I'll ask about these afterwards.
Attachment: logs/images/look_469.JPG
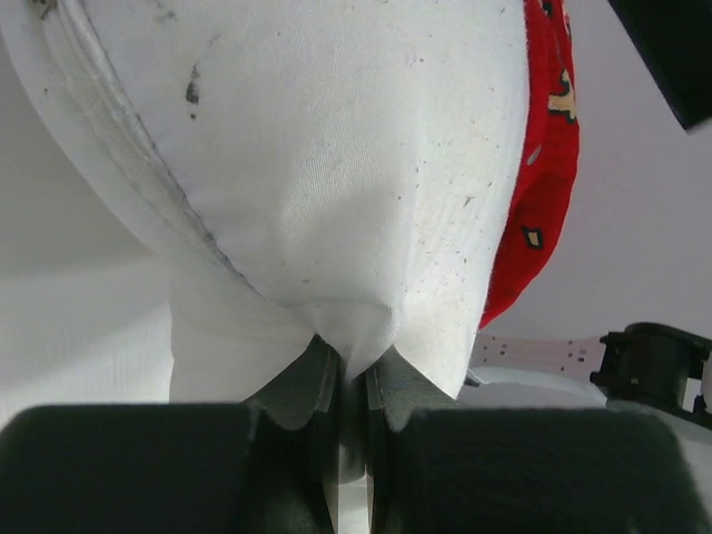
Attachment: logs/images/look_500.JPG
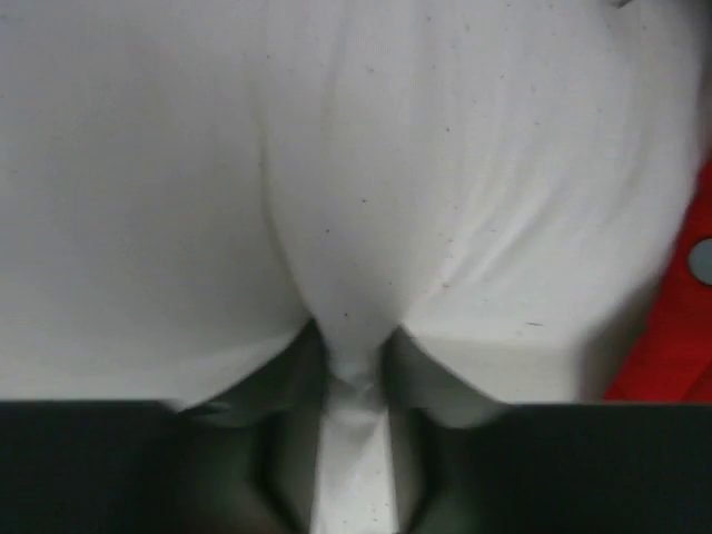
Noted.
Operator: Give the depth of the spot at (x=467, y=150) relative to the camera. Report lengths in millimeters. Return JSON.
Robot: {"value_mm": 166}
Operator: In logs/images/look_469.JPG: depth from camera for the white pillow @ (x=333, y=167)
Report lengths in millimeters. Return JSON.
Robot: {"value_mm": 130}
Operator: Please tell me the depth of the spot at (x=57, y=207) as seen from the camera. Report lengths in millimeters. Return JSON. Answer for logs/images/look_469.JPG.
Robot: {"value_mm": 239}
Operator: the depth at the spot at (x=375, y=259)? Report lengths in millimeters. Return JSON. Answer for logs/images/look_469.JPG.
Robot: {"value_mm": 131}
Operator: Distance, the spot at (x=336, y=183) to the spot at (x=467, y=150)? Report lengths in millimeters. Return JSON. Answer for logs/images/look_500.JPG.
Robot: {"value_mm": 51}
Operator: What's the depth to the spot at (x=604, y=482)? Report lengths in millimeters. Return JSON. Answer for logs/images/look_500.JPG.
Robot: {"value_mm": 30}
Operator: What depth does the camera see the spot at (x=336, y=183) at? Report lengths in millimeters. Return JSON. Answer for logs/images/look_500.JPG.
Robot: {"value_mm": 167}
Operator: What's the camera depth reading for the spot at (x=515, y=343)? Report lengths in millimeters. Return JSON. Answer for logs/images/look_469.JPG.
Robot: {"value_mm": 560}
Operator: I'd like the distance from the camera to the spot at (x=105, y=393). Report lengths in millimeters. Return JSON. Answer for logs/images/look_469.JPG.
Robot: {"value_mm": 298}
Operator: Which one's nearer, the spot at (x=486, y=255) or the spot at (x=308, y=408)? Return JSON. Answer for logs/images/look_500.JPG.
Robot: {"value": "spot at (x=308, y=408)"}
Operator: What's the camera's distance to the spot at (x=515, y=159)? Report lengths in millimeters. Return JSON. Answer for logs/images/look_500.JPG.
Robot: {"value_mm": 168}
